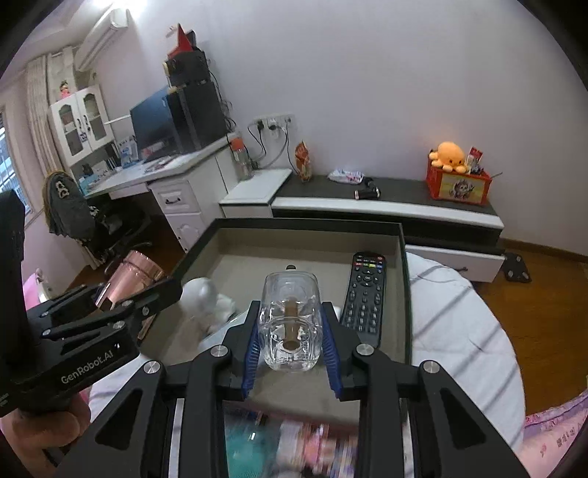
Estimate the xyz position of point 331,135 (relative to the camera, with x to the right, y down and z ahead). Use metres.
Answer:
(0.230, -0.642, 1.113)

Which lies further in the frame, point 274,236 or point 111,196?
point 111,196

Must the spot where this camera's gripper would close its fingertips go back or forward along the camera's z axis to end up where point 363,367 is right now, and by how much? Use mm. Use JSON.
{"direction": "back", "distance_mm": 57}

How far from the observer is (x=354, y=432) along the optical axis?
0.136 m

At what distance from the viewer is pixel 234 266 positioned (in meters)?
0.341

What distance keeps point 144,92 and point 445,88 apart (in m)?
2.009

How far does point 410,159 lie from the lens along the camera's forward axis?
104.4 cm

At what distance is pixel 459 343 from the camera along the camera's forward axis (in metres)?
0.181

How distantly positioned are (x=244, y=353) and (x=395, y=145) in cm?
127.1

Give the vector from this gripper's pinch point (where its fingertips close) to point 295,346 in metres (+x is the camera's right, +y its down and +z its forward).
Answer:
(0.001, 0.002, -0.041)

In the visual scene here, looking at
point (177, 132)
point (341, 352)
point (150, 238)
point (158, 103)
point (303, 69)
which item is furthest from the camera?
point (150, 238)

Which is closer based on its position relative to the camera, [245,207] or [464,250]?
[464,250]

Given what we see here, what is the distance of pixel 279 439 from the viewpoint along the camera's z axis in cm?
14.2

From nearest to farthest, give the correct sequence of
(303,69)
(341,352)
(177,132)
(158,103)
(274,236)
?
(341,352) → (274,236) → (303,69) → (177,132) → (158,103)

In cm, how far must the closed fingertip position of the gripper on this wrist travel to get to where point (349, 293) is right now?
13.8

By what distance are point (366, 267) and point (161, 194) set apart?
1.134m

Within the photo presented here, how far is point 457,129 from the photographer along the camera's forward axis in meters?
0.815

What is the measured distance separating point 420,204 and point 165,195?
4.170 ft

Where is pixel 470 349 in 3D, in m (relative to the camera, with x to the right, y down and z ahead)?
(0.198, 0.107, 0.172)

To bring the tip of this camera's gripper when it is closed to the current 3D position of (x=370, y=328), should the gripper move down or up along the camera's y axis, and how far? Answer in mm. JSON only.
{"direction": "down", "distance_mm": 40}

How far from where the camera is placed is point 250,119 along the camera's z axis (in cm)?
117.8

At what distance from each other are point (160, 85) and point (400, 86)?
155.4cm

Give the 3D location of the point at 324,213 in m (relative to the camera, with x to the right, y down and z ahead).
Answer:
(0.159, -0.178, 1.028)

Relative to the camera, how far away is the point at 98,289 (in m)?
0.136

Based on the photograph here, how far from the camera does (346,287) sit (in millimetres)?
277

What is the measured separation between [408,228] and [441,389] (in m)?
1.019

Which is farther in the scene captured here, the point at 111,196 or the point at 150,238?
the point at 150,238
